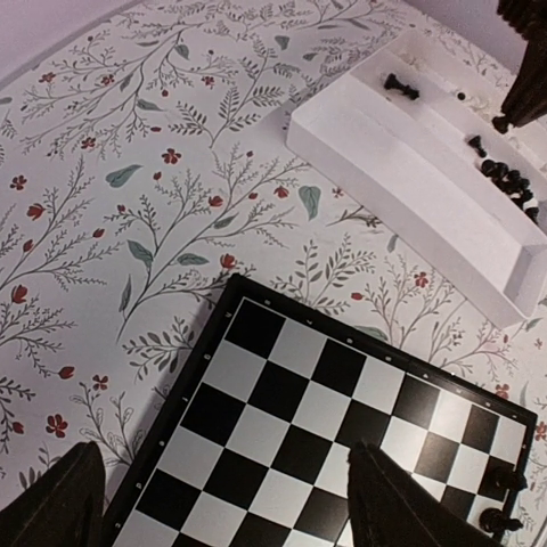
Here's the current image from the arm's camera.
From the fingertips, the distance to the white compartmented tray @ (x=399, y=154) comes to 33.8 cm.
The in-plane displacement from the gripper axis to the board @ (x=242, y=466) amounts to 1.0 cm right and 11.9 cm down.
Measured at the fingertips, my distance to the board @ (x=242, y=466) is 14.6 cm.
